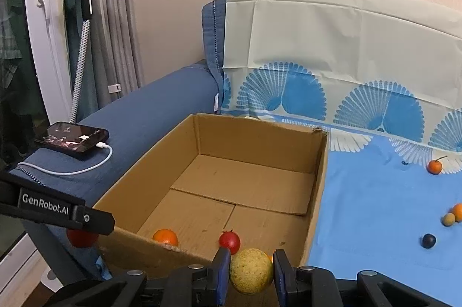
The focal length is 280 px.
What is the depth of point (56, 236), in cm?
32.0
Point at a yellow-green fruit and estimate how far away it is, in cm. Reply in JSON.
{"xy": [252, 267], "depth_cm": 12.5}
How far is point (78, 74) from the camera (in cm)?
70.2
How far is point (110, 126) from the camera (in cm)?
47.7
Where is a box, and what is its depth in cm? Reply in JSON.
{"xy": [250, 177], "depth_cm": 55.6}
